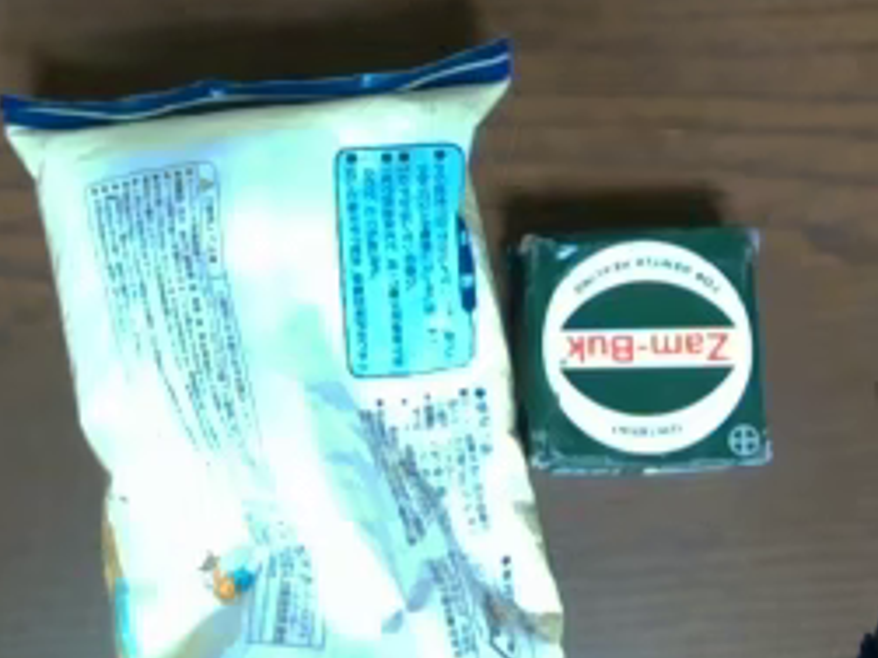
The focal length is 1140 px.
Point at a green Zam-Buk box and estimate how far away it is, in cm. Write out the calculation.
Position in the image: (641, 330)
Edge pixels: (521, 357), (762, 346)
Apparent span = √((762 - 521)² + (357 - 346)²) = 241 px
True span ≈ 6.3 cm
Depth = focal length · true span / apparent span = 1140 · 6.3 / 241 = 29.8 cm
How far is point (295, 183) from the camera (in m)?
0.287
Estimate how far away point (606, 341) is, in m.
0.298
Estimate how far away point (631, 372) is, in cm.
29.7
